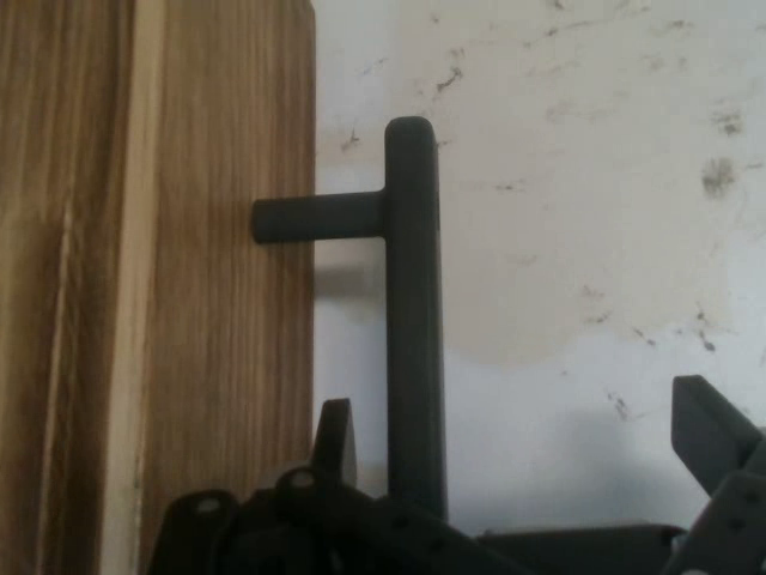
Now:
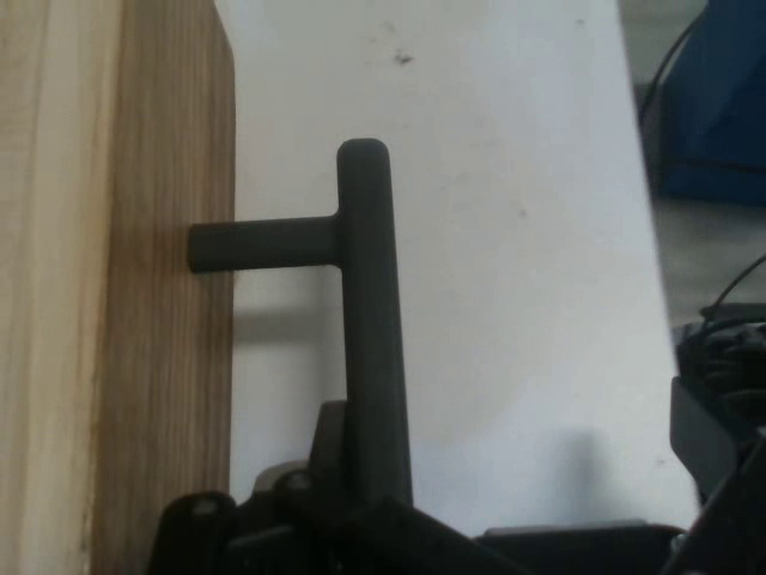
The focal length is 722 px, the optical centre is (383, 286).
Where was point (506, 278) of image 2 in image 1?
out of view
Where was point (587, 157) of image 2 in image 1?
out of view
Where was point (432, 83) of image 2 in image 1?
out of view
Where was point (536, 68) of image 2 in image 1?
out of view
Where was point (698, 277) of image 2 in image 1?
out of view
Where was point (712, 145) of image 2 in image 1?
out of view
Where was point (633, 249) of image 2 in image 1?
out of view
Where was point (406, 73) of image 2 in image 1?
out of view
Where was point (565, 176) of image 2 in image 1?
out of view
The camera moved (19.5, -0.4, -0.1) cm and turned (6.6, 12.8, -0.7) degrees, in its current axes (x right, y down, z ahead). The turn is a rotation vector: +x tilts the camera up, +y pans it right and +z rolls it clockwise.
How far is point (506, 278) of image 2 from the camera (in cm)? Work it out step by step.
Same point in image 1: out of view, so can't triangulate
Depth by eye ~ 27.5 cm
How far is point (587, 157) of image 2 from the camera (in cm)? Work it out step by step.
Same point in image 1: out of view, so can't triangulate
Depth by eye ~ 29.5 cm
